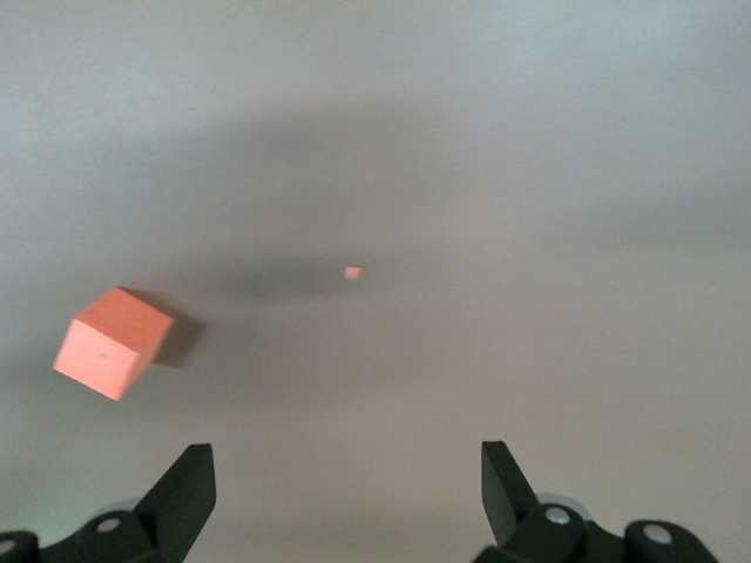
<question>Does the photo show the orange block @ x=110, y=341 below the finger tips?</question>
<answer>No.</answer>
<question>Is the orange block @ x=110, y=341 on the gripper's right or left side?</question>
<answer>The answer is left.</answer>
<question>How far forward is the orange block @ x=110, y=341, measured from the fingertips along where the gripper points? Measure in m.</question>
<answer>About 0.227 m.</answer>
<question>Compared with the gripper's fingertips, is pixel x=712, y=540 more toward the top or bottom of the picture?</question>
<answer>Pixel x=712, y=540 is nearer the bottom of the picture than the gripper's fingertips.</answer>
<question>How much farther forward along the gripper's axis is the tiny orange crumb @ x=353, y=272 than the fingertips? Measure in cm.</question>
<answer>24.4 cm.</answer>
